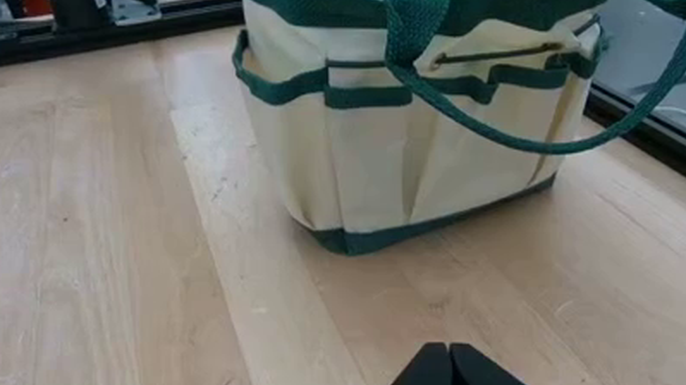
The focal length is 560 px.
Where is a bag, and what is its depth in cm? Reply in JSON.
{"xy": [415, 88], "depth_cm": 21.6}
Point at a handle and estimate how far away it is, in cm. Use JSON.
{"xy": [415, 11], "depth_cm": 21.0}
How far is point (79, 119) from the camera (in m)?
0.476
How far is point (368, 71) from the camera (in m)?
0.238
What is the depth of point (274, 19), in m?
0.237
